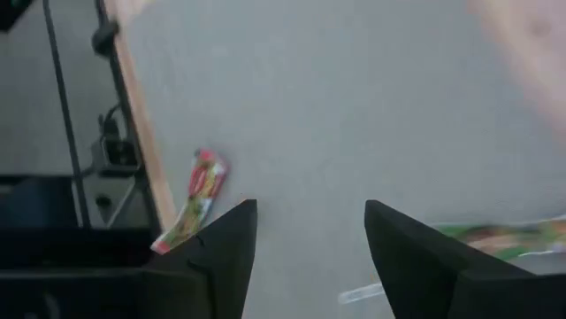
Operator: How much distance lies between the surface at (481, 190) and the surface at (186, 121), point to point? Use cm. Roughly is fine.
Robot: 33 centimeters.
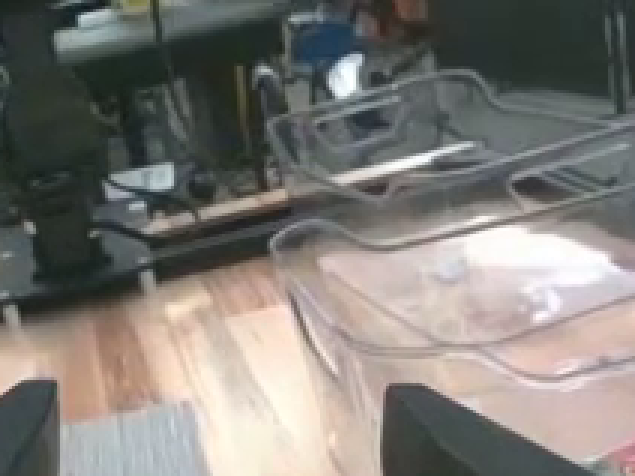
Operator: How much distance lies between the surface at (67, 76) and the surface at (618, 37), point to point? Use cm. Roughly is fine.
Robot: 352 centimeters.
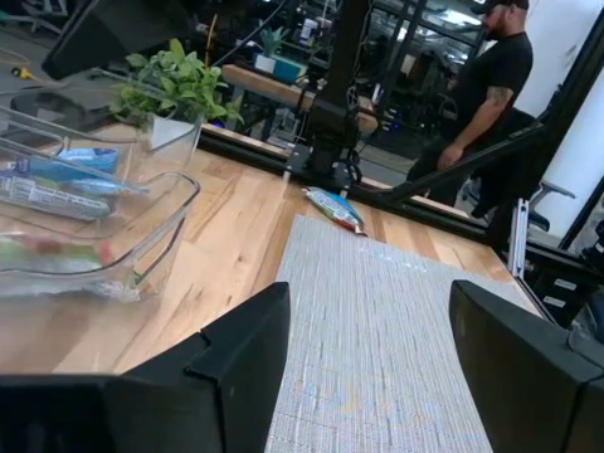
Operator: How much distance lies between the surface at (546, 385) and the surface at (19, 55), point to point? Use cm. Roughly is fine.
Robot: 502 centimeters.
